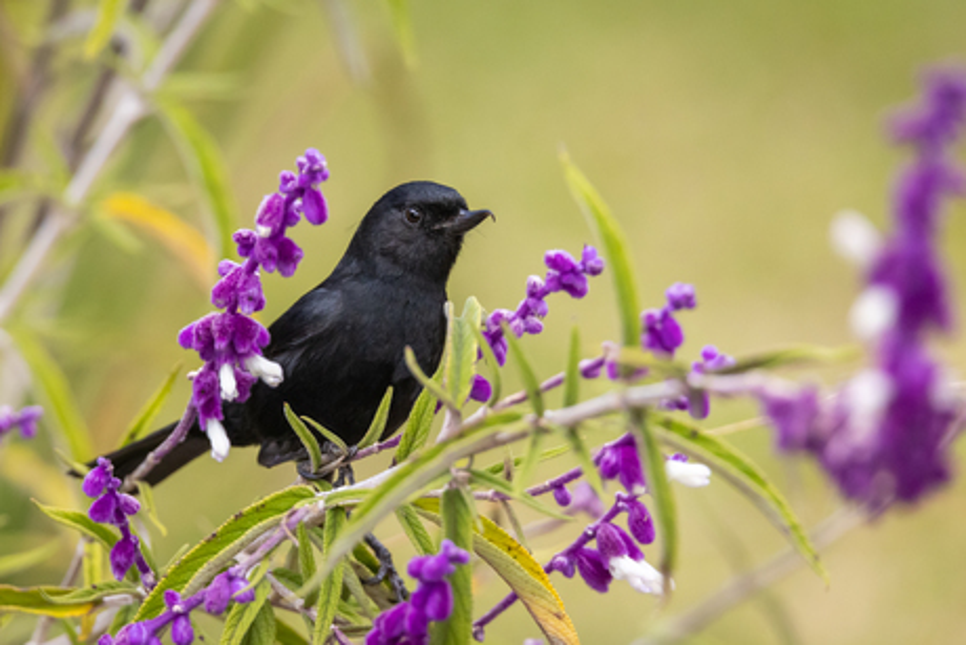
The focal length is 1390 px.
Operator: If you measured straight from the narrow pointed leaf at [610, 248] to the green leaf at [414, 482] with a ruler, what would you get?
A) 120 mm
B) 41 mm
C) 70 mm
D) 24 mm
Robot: C
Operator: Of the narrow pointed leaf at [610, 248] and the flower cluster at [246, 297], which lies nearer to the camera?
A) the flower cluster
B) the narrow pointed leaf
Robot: B
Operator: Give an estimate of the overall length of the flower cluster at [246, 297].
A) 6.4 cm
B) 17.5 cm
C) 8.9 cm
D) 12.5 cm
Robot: C
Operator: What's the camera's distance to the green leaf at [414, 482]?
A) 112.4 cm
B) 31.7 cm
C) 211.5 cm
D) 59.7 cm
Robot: B
